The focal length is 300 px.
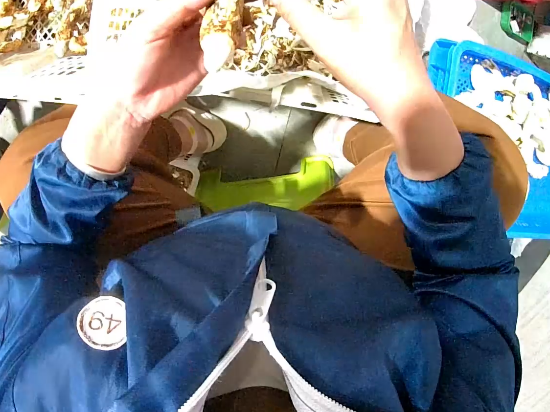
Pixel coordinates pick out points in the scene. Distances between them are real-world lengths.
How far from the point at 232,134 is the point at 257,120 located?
0.081m

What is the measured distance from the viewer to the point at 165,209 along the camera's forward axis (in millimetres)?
388

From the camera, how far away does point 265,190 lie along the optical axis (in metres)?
0.722

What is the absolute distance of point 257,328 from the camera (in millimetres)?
120

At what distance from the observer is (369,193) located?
14.91 inches

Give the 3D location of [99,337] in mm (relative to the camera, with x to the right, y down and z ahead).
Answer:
(-87, 63, 120)

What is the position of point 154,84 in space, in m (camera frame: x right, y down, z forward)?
(-0.088, -0.093, 0.199)

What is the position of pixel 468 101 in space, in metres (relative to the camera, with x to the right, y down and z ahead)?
(0.407, -0.230, 0.514)

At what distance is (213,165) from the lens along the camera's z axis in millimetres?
811

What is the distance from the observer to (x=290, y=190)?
0.699 meters

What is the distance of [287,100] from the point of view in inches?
15.69

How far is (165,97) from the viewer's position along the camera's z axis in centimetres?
21.6

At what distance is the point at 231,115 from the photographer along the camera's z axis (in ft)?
2.405
